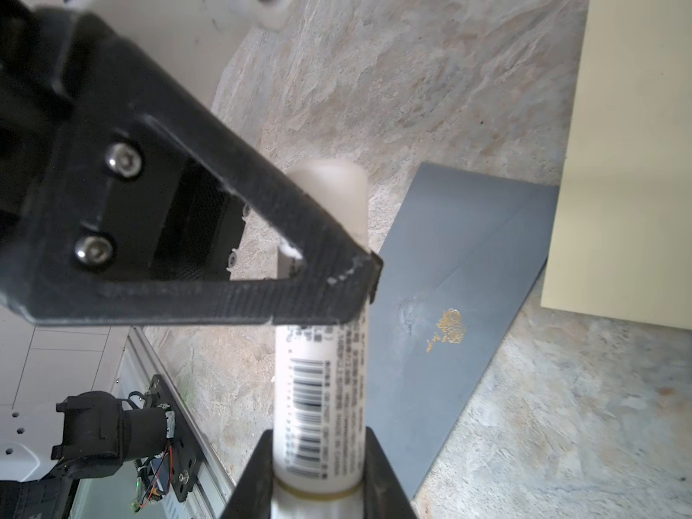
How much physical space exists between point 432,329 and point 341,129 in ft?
0.74

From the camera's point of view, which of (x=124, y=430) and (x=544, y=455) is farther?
(x=124, y=430)

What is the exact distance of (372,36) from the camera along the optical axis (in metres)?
0.34

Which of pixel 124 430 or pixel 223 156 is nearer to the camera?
pixel 223 156

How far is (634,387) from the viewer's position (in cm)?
16.4

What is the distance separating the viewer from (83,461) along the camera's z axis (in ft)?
0.93

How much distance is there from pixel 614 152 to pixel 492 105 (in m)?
0.08

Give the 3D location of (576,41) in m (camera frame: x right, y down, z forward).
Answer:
(0.146, -0.131, 0.220)

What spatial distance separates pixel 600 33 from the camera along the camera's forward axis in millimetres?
211

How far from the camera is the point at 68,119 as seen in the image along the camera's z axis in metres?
0.06

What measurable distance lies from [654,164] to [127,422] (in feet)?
1.79

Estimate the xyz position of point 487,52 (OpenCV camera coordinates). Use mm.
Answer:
(107, -150, 255)

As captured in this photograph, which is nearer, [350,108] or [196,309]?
[196,309]

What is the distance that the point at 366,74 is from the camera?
1.084 feet

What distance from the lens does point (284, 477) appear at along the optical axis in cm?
6.8

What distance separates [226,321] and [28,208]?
0.168 feet

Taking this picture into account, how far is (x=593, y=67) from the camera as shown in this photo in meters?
0.21

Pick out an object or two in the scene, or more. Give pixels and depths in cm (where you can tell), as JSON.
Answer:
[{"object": "cream folded sheet", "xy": [650, 179], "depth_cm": 17.9}, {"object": "glue stick", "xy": [321, 382], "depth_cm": 6.7}, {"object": "grey envelope", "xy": [471, 251], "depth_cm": 22.2}, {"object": "white cap", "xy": [329, 193]}]
